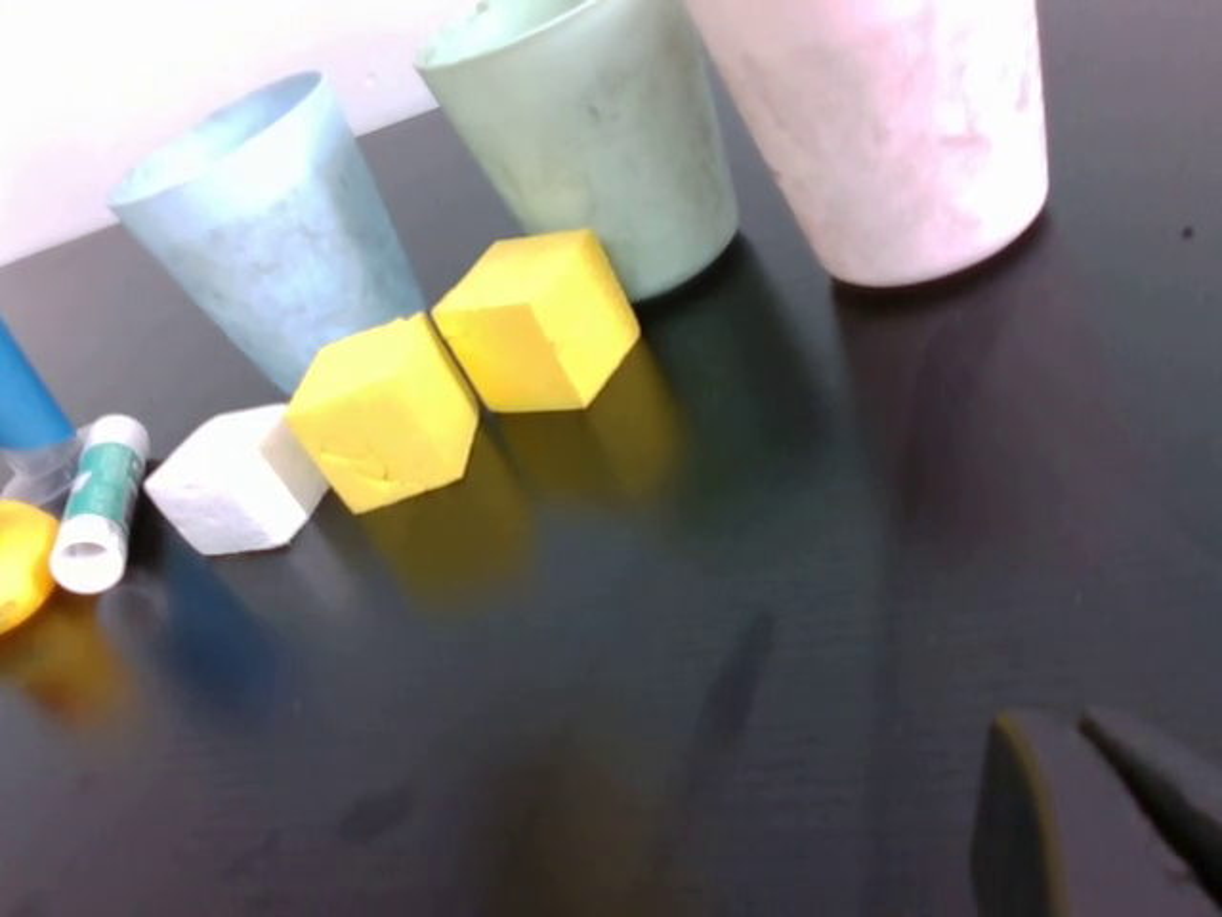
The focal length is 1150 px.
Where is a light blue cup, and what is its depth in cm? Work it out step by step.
Pixel: (260, 209)
Opposite edges: (190, 293), (372, 177)
Span in pixels = √((372 − 190)² + (293 − 177)²) = 216 px
Actual span ≈ 6.4 cm
Distance = focal length × actual span ÷ span in pixels = 1150 × 6.4 ÷ 216 = 34.1 cm
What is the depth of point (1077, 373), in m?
0.232
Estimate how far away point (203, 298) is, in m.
0.348
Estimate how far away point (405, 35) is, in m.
0.661
